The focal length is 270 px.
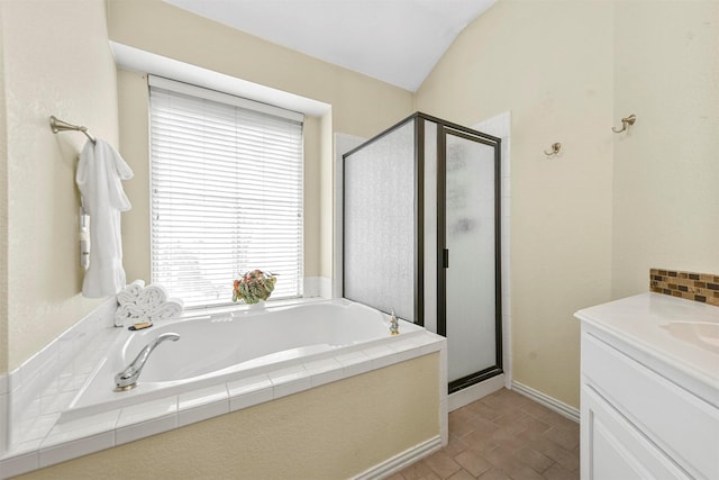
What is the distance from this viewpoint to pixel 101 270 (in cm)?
123

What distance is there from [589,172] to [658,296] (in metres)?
0.77

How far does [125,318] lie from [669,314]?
2.71m

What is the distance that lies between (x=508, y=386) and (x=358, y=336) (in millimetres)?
1217

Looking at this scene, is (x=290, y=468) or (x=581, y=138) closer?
(x=290, y=468)

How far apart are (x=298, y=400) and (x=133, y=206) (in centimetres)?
187

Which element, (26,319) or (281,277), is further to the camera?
(281,277)

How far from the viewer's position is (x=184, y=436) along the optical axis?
0.95 metres

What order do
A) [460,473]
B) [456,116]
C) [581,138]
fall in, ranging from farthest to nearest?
[456,116], [581,138], [460,473]

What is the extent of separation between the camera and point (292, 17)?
2043 mm

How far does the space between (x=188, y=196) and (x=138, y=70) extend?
935mm

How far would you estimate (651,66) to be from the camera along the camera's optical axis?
1405mm

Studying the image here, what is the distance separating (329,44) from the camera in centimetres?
229

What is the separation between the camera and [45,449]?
78 centimetres

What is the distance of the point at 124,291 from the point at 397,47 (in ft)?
9.30

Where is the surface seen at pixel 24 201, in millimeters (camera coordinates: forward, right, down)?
(892, -1091, -124)

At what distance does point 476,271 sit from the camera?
2021 mm

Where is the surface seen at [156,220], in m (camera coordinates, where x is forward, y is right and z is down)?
(2.10, -1.55, -0.15)

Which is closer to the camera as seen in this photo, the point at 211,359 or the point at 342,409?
the point at 342,409

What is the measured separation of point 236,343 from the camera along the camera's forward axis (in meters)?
2.00

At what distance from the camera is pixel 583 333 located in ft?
3.28

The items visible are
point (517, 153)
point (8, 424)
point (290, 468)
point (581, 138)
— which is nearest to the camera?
point (8, 424)

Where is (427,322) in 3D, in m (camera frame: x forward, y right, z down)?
(1.78, 0.44, 0.53)
